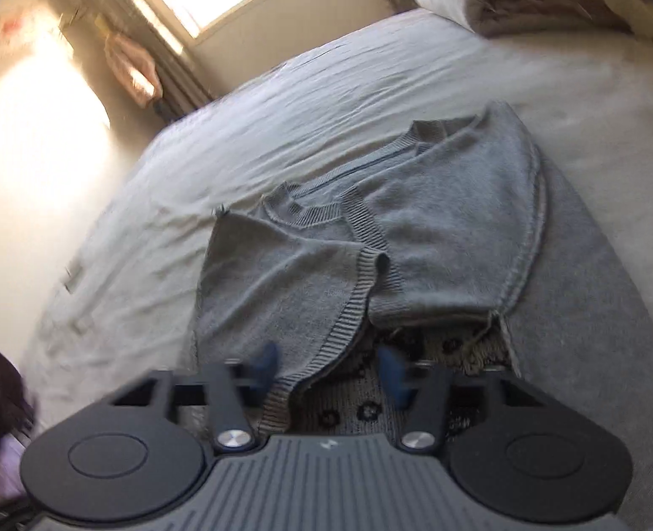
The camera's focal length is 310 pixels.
> Based on this photo, what's the distance between the surface at (245, 50) and the surface at (59, 323)?
roughly 2.237m
> Give an estimate of the distance between the surface at (138, 269) and the surface at (201, 381).
roughly 0.430m
> What's the depth of the surface at (520, 168) in this frame?
roughly 0.175m
> Give me the depth of the surface at (59, 323).
roughly 0.536m
